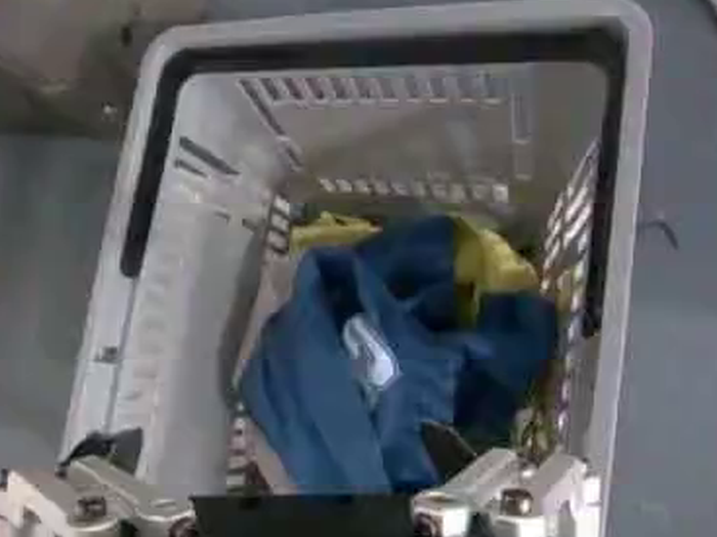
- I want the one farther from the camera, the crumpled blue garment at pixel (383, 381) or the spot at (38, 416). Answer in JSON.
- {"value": "spot at (38, 416)"}
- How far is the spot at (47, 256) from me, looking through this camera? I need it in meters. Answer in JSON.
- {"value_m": 0.715}
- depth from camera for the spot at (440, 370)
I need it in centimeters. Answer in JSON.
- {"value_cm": 42.4}
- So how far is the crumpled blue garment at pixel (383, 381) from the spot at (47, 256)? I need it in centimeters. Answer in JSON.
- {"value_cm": 48.5}
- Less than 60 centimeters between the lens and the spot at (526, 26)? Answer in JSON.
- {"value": true}
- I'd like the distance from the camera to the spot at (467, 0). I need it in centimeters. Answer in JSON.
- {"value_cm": 63.1}
